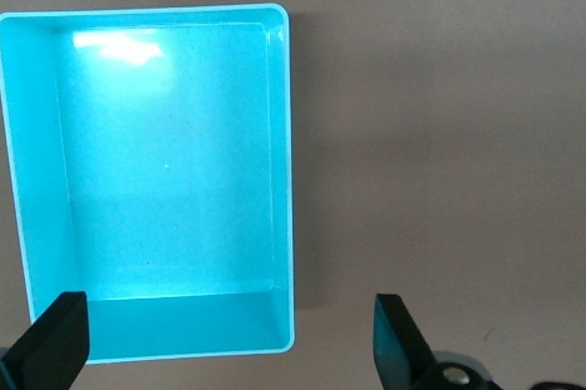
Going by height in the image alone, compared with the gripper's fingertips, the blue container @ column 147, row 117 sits higher.
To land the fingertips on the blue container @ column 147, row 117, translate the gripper 0.110 m to the left, 0.054 m up and 0.352 m forward.
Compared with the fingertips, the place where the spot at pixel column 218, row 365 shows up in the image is lower.
